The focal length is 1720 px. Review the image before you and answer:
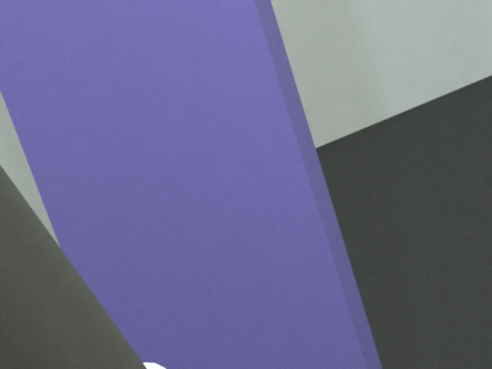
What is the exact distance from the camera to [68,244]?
167.2 centimetres

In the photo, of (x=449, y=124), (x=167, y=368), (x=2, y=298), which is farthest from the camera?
(x=449, y=124)

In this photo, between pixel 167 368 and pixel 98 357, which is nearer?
pixel 98 357

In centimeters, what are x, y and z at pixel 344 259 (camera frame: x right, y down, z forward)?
(9.4, 7.2, 164.0)

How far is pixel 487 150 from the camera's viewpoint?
9.083 ft

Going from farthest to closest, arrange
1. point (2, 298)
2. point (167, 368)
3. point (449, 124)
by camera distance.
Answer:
1. point (449, 124)
2. point (167, 368)
3. point (2, 298)

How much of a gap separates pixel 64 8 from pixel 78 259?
0.869 ft

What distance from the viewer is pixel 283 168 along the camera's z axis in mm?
1576

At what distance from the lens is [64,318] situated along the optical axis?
574 millimetres

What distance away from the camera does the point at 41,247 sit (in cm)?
57.1

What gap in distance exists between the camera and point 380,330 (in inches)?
92.75

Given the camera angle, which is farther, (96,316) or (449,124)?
(449,124)

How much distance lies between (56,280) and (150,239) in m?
1.073

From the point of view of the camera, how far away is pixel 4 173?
1.863 ft

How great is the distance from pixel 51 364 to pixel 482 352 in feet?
5.584

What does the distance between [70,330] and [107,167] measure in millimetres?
1048

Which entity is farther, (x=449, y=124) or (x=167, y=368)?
(x=449, y=124)

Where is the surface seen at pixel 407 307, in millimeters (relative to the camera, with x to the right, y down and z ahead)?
(224, 172, 2390)

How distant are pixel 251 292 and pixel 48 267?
42.55 inches

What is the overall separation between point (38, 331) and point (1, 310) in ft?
0.048

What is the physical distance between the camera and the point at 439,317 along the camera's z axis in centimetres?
234.0

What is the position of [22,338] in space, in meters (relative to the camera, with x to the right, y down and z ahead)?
(-0.074, 0.051, 0.571)

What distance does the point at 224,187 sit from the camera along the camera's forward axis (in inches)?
62.98
